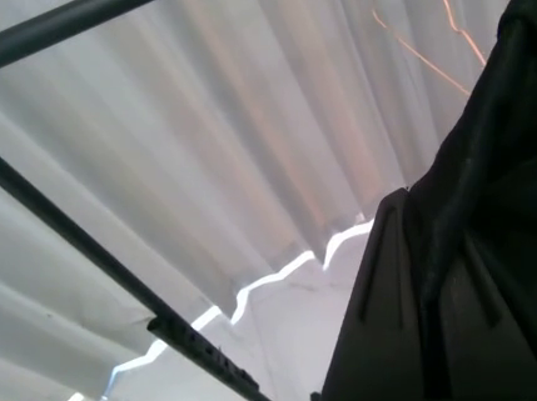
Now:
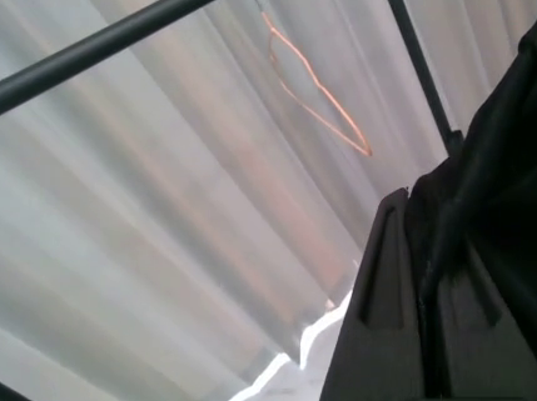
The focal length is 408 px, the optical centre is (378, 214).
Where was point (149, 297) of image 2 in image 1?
[201, 178]
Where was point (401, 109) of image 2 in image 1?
[478, 36]
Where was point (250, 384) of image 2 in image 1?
[277, 271]
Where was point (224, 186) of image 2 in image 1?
[287, 85]
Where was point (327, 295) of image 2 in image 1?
[360, 209]
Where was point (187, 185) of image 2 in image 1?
[252, 77]
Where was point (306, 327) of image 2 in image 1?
[334, 234]
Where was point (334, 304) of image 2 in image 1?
[365, 218]
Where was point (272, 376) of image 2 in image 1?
[296, 268]
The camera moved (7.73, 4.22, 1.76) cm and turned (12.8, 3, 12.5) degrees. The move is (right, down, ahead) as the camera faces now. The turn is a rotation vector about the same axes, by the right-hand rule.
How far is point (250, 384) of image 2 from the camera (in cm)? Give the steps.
Same point in image 1: (277, 271)
Lens distortion: small
With the camera's turn undone = (277, 271) rotated by (-12.8, -3, -12.5) degrees = (273, 395)
Shift in x = 273 - 250 = 23 px
Pixels from centre = 273 - 378 = -105 px
Depth = (focal length * move right - pixels from centre * move ahead) / shift = (408 * 7.73 - (-105) * 1.76) / 23 = (3153.84 - (-184.8)) / 23 = 3338.64 / 23 = 145.2 cm
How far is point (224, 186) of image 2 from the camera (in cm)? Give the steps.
Same point in image 1: (287, 85)
Lens distortion: small
With the camera's turn undone = (287, 85) rotated by (-12.8, -3, -12.5) degrees = (253, 202)
Shift in x = 253 - 224 = 29 px
Pixels from centre = 253 - 378 = -125 px
Depth = (focal length * move right - pixels from centre * move ahead) / shift = (408 * 7.73 - (-125) * 1.76) / 29 = (3153.84 - (-220)) / 29 = 3373.84 / 29 = 116.3 cm
